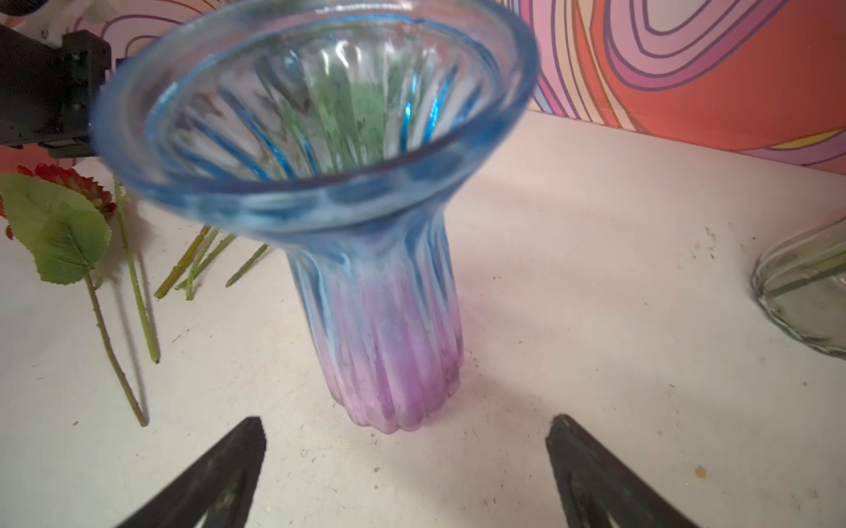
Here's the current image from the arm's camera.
> Please tell me the depth of the large leaf located at (72,240) as seen from the camera. Answer in a sentence.
The depth is 30.3 centimetres.
> In the left-right direction, how far is the large leaf located at (72,240) from the fingers? Tell me briefly.
33.9 centimetres to the left, roughly.
> How far is it, along the gripper's heading, from the fingertips to the green flower stem located at (95,303)? Tell me briefly.
Around 19.2 centimetres forward.
> how far left-right is the green flower stem located at (95,303) relative to the hand
Tell me briefly.
Should be 31.0 centimetres to the left.
